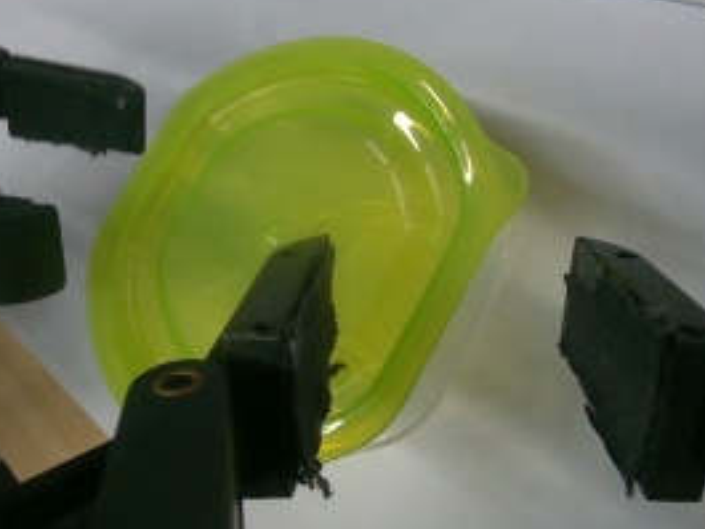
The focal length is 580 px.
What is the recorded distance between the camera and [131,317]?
0.493ft

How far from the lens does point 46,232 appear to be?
0.132 meters

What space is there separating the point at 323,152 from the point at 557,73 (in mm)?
89

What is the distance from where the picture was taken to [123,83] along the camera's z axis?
178 millimetres

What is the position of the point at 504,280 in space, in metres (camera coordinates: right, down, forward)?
(0.045, 0.005, 0.169)

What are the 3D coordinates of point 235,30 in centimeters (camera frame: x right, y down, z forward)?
(-5.2, -10.5, 26.1)

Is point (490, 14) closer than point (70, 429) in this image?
Yes

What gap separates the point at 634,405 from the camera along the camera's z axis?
78 mm

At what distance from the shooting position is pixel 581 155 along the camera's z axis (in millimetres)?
170

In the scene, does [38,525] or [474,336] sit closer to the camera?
[38,525]

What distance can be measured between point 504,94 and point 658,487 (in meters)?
0.143

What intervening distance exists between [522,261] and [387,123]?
0.062 m

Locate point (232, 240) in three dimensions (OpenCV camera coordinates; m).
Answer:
(-0.030, -0.006, 0.150)

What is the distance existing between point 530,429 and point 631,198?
71mm

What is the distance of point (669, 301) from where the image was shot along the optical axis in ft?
0.246

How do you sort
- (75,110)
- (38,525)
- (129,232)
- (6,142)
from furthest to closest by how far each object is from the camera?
1. (6,142)
2. (75,110)
3. (129,232)
4. (38,525)

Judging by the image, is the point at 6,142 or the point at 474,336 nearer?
the point at 474,336

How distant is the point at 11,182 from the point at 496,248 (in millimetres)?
250

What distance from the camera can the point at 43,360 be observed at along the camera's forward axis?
246 millimetres

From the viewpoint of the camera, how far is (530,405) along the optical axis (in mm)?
154

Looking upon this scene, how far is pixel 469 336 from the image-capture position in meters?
0.168

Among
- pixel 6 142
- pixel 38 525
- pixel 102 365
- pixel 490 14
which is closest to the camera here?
pixel 38 525

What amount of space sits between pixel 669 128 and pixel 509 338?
0.251 feet
